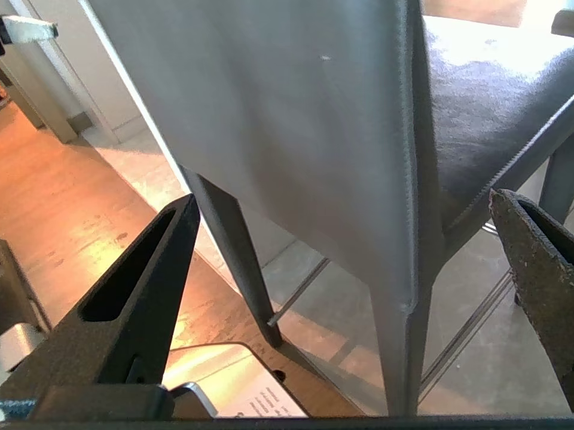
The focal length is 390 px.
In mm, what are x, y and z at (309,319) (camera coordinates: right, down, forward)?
(55, 244, 892)

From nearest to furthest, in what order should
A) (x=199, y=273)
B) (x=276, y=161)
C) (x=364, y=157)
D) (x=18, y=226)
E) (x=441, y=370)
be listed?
(x=364, y=157), (x=276, y=161), (x=441, y=370), (x=199, y=273), (x=18, y=226)

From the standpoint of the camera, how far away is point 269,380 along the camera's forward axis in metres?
0.582

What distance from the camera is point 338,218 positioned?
292 mm

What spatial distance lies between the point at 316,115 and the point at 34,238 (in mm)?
1431

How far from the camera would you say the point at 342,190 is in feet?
0.852

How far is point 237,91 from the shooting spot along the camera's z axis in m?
0.279

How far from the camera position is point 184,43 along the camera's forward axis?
0.294 m

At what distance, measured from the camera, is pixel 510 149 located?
35.4 centimetres

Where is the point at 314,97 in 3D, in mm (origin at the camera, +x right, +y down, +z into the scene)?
(16, -66, 216)

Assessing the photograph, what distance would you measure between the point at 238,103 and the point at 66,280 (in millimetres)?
1107

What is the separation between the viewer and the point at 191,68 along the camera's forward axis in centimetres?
31.2

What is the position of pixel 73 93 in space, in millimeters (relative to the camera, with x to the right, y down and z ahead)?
(-896, -515, 1705)

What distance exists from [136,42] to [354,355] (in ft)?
2.286

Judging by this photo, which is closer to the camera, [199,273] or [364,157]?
[364,157]

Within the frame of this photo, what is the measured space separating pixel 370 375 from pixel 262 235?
430 mm

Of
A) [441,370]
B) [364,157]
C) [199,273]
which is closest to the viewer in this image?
[364,157]

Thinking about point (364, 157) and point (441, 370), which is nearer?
point (364, 157)

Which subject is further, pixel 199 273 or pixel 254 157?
pixel 199 273

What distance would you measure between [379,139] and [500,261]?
32.92 inches

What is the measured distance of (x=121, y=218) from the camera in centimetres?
130.7

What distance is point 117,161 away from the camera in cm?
155.4

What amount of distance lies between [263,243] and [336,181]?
0.782m
